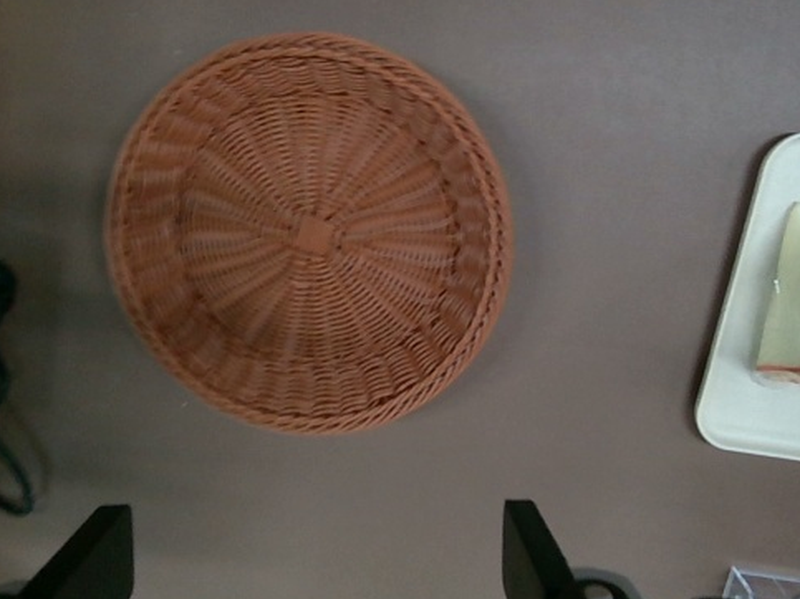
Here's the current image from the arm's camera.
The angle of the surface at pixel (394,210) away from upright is 88°.
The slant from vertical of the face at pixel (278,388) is 35°.
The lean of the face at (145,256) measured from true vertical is 31°.
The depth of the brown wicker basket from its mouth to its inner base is 0.045 metres.
